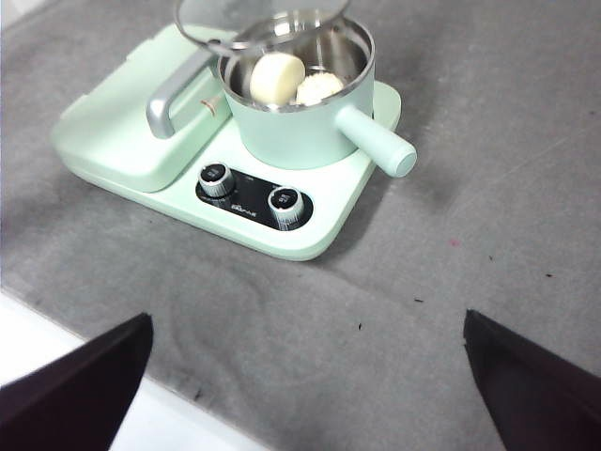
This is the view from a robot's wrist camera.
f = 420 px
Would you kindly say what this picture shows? The picture shows a mint-green electric cooker with an open pot holding two pale pieces of food, on a dark grey surface.
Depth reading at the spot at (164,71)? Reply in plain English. In camera coordinates, the spot at (164,71) has a depth of 20.4 inches.
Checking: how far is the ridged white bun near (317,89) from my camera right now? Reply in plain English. The camera sees the ridged white bun near (317,89) at a depth of 16.9 inches.
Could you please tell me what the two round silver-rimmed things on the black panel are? They are control knobs on the front of the cooker.
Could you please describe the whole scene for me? A mint-green cooker with a pot on one side and a flat section with a silver handle on the other rests on a dark grey surface. The pot holds two pale, bun-like items, and a clear lid is above it. Two dark gripper fingers reach in from the lower edges of the view, and most of the surface around the cooker is empty.
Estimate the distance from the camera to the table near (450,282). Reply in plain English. The photo places the table near (450,282) at a depth of 16.3 inches.
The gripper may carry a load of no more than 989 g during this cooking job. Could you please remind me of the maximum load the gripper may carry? 989 g
